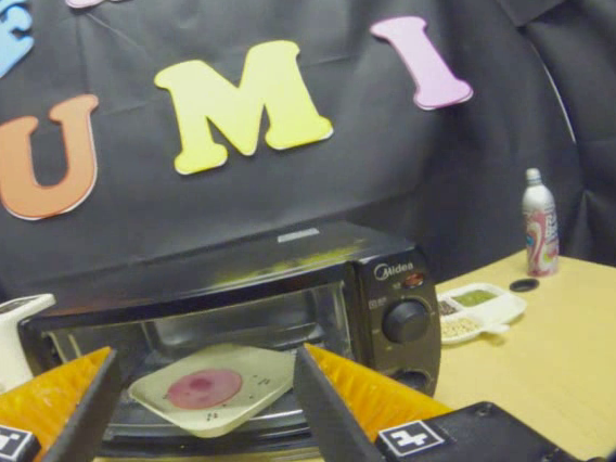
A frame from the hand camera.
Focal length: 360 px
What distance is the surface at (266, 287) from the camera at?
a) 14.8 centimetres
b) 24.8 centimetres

b

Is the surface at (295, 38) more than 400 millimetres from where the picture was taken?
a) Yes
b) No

a

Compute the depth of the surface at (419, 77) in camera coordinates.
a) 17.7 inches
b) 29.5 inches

b

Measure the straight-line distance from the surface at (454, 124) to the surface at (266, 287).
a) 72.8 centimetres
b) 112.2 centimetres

a

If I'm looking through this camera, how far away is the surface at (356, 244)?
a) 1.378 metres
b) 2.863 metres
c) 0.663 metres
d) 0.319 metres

d

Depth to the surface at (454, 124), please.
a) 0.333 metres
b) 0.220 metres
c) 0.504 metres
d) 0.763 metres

d

